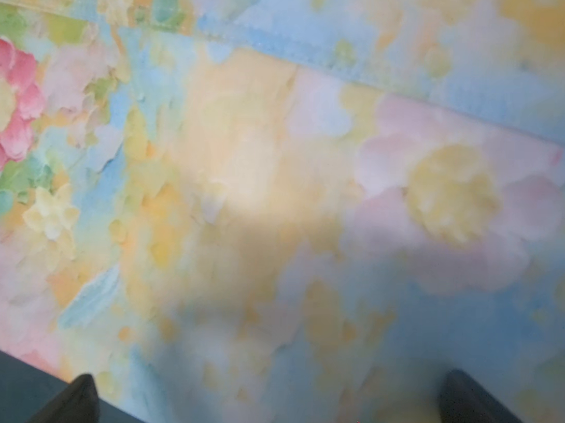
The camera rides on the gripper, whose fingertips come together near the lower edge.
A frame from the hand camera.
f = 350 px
Query: up/down in my cam frame to face the cloth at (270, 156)
Result: Up
Query: How far should the hand move laterally to line up with the cloth? (in cm)
Result: 0.3 cm right
Query: Could you estimate how far the cloth is from the camera? (in cm)
Result: 10.9 cm
